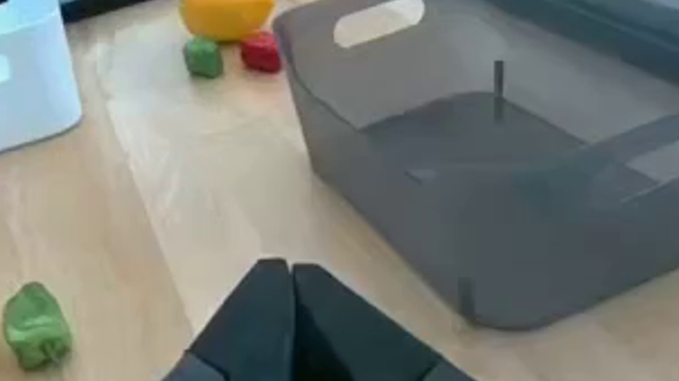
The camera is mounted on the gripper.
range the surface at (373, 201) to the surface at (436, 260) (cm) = 5.2
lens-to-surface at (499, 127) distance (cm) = 42.1
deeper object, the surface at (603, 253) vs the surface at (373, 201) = surface at (373, 201)
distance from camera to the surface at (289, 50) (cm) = 38.1
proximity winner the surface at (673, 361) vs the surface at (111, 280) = surface at (673, 361)
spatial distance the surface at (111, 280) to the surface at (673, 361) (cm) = 23.5
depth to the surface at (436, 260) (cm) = 29.9
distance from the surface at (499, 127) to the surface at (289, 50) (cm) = 12.6
